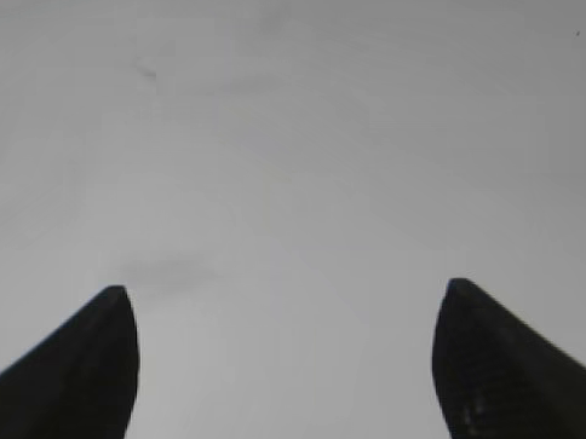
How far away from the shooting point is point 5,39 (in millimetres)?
454

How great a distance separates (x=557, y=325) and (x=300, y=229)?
0.515ft

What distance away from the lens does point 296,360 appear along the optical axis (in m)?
0.33

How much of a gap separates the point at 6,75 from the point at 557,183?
392 mm

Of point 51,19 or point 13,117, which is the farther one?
point 51,19

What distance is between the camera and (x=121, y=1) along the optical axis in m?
0.47

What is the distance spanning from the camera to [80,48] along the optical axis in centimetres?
44.8

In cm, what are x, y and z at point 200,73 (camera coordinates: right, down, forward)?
(-6.8, -10.8, 43.6)

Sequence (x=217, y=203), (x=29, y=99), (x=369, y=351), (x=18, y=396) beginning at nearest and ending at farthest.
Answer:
(x=18, y=396) < (x=369, y=351) < (x=217, y=203) < (x=29, y=99)

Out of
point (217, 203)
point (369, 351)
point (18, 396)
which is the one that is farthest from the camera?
point (217, 203)

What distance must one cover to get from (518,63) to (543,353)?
39.7 centimetres

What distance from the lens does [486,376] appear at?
98 millimetres

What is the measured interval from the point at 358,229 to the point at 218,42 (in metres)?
0.19

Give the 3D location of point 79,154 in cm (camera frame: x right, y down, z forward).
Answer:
(-14.3, -4.4, 39.8)

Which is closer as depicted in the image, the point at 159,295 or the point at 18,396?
the point at 18,396

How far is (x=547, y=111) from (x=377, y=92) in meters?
0.12

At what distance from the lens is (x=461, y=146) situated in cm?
40.2

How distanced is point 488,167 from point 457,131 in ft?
0.11

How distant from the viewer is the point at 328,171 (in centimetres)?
39.2

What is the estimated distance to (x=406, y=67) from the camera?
439 millimetres

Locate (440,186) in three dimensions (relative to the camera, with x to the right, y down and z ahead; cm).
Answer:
(9.6, -2.1, 38.6)

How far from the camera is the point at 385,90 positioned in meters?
0.43
